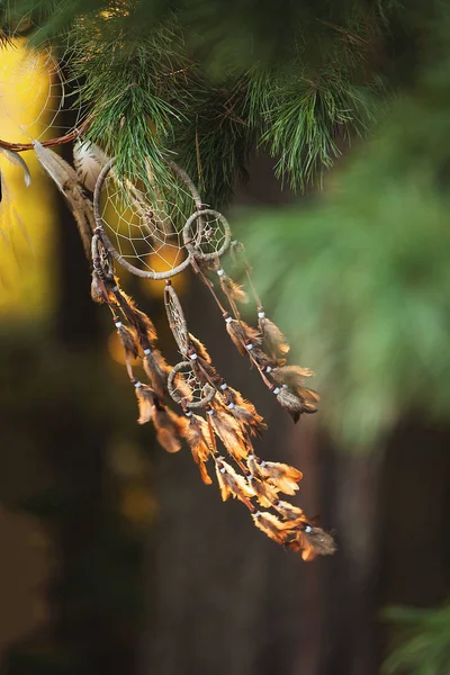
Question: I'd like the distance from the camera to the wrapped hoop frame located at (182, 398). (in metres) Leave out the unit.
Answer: 1.41

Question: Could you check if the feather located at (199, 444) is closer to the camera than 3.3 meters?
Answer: yes

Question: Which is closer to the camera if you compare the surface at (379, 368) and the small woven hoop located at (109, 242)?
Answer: surface at (379, 368)

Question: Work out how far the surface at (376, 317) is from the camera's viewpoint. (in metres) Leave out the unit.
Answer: 0.90

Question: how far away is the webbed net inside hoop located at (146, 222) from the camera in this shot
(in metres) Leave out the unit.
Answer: 1.44

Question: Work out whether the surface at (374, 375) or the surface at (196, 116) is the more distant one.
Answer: surface at (196, 116)

